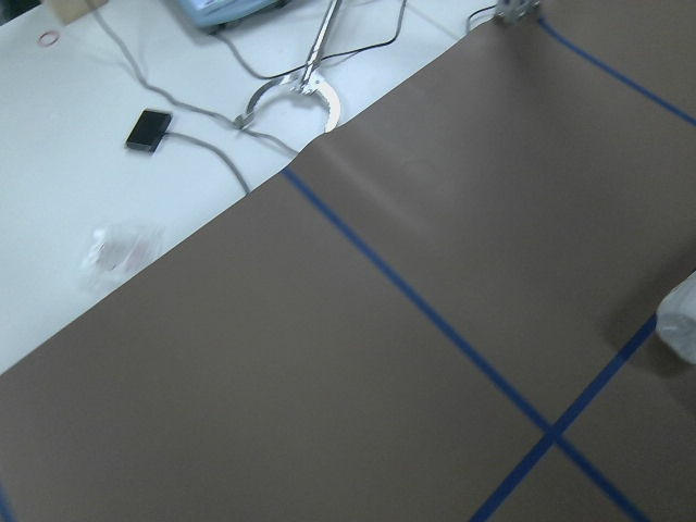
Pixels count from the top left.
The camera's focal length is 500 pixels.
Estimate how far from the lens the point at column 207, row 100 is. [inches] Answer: 31.3 inches.
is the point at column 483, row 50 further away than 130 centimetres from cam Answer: No.
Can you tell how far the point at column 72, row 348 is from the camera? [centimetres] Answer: Around 51.1 centimetres.
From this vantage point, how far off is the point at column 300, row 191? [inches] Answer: About 23.0 inches.
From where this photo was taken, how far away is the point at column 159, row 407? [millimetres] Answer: The camera is 480 millimetres from the point at column 159, row 407.
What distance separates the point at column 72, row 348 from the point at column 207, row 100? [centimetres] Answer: About 44.8 centimetres.
